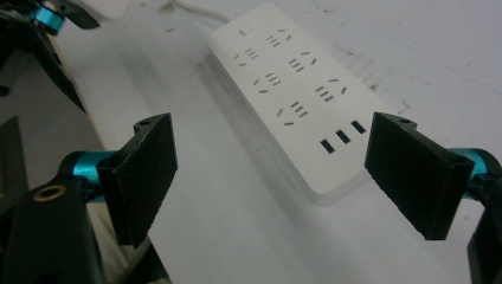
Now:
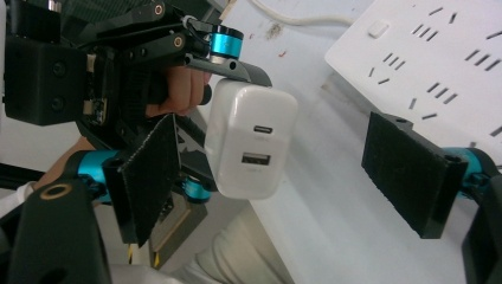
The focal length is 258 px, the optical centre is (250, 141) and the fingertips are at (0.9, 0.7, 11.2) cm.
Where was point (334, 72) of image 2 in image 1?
[210, 55]
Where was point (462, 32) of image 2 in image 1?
[291, 47]
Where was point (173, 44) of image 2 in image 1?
out of view
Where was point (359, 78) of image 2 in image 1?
[226, 59]
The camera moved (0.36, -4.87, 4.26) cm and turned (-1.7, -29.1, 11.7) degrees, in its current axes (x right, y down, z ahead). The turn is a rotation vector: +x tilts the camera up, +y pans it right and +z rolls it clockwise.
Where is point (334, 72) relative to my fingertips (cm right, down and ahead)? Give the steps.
Match in image 1: (210, 55)
Lens distortion: small
Corrected for the turn = (210, 55) rotated by (1.7, 29.1, -11.7) degrees = (326, 40)
Shift in y = 40 − 72 = -32 px
Pixels from centre = 40 − 141 = -101 px
Depth = (focal length × move down − pixels from centre × move ahead) ÷ shift = (258 × (-4.87) − (-101) × 4.26) ÷ (-32) = (-1256.46 − (-430.26)) ÷ (-32) = -826.2 ÷ (-32) = 25.8 cm
Right of the camera = (x − centre x) × depth ÷ focal length = (334 − 250) × 25.8 ÷ 258 = 8.4 cm
Down from the camera = (y − centre y) × depth ÷ focal length = (72 − 141) × 25.8 ÷ 258 = -6.9 cm
From the fingertips = (right, down, depth) − fingertips = (8.4, -6.9, 25.8) − (0.9, 0.7, 11.2) = (7.5, -7.6, 14.6) cm
Would closing now pinch that exact spot? no
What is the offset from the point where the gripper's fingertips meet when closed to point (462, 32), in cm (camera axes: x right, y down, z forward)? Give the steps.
Match in image 1: (291, 47)
Lens distortion: small
Corrected for the turn = (291, 47) rotated by (1.7, 29.1, -11.7) degrees = (424, -8)
Shift in y = -8 − 32 = -40 px
Pixels from centre = -8 − 141 = -149 px
Depth = (focal length × move down − pixels from centre × move ahead) ÷ shift = (258 × (-4.87) − (-149) × 4.26) ÷ (-40) = (-1256.46 − (-634.74)) ÷ (-40) = -621.72 ÷ (-40) = 15.5 cm
Right of the camera = (x − centre x) × depth ÷ focal length = (462 − 250) × 15.5 ÷ 258 = 12.7 cm
Down from the camera = (y − centre y) × depth ÷ focal length = (32 − 141) × 15.5 ÷ 258 = -6.5 cm
From the fingertips = (right, down, depth) − fingertips = (12.7, -6.5, 15.5) − (0.9, 0.7, 11.2) = (11.8, -7.2, 4.3) cm
Would closing now pinch that exact spot? no
